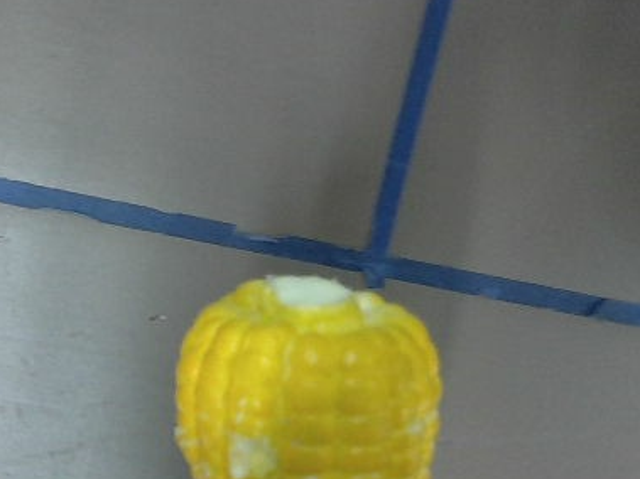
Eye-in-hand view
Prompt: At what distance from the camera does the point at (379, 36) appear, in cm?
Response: 33.0

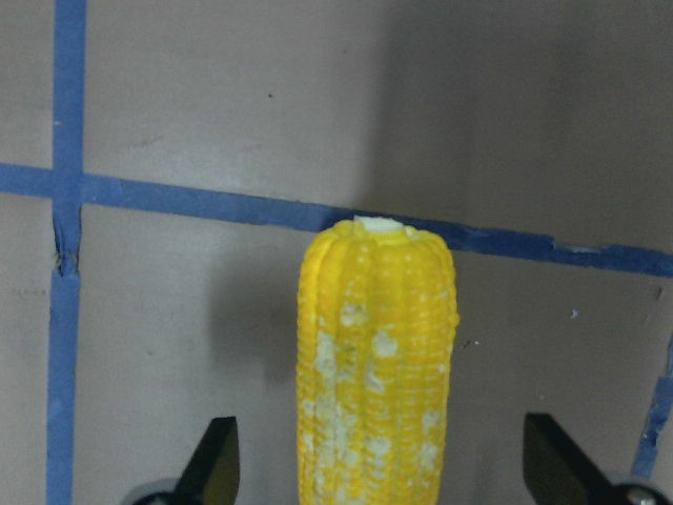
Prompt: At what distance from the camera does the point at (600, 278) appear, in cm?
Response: 19.1

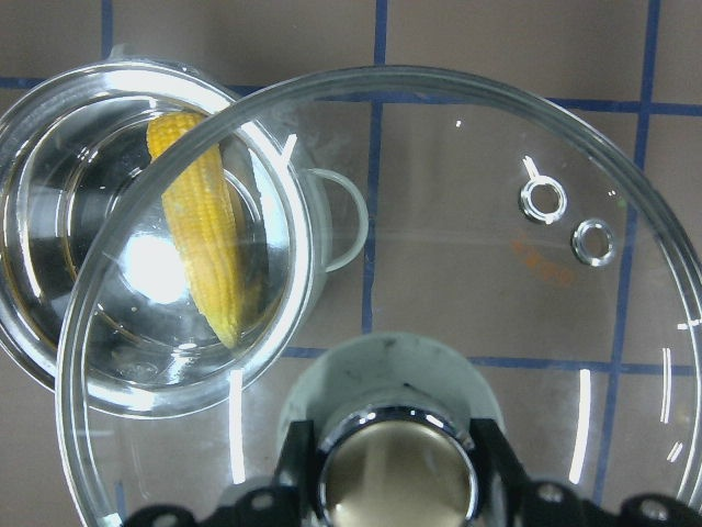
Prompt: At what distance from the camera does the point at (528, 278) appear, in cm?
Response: 47.3

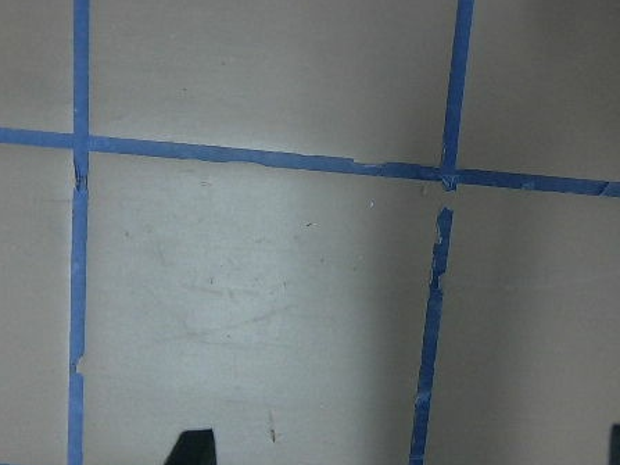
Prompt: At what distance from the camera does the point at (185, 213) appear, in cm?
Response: 43.4

